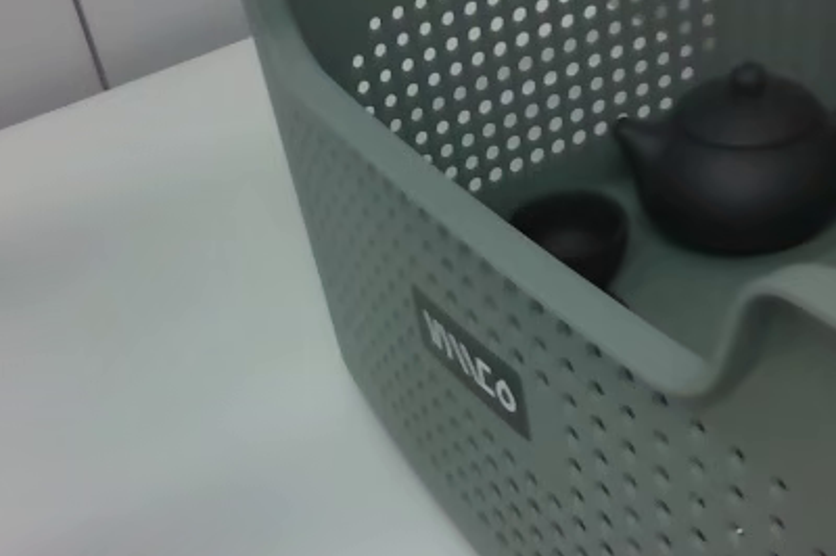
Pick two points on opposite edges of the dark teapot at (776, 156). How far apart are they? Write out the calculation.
Real size ≈ 7.1 cm
Endpoints: (736, 69), (812, 235)
Apparent size = √((812 - 736)² + (235 - 69)²) = 183 px
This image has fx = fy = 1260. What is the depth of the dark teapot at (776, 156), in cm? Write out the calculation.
Depth = focal length × real size / apparent size = 1260 × 7.1 / 183 = 48.9 cm
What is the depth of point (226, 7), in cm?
77.1
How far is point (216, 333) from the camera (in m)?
0.536
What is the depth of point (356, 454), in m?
0.463
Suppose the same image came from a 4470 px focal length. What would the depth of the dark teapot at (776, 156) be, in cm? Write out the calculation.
Depth = focal length × real size / apparent size = 4470 × 7.1 / 183 = 173.4 cm
